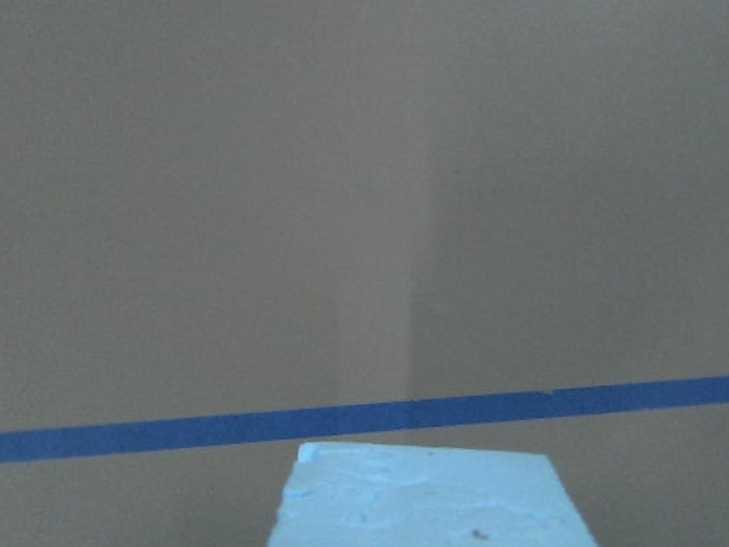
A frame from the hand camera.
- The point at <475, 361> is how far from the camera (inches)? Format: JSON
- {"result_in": 9.3}
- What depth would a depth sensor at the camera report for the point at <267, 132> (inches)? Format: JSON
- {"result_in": 8.7}
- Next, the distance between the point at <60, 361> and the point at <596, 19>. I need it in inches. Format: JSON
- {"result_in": 8.6}
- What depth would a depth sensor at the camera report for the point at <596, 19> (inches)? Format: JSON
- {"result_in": 9.0}
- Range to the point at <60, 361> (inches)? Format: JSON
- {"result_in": 8.6}
